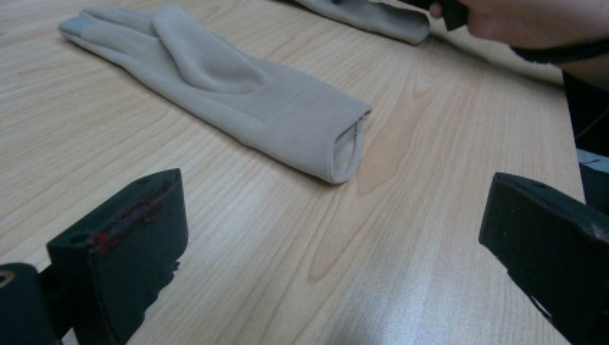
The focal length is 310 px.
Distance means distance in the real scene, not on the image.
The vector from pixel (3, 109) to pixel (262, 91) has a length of 15 centimetres.
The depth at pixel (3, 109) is 18 centimetres.
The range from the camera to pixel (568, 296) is 6 centimetres.
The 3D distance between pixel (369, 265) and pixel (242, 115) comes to 12 centimetres.
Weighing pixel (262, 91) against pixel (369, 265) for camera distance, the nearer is pixel (369, 265).
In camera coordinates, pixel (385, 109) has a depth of 24 centimetres.
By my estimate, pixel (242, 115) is 20 centimetres from the camera.
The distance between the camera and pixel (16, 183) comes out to 14 centimetres.
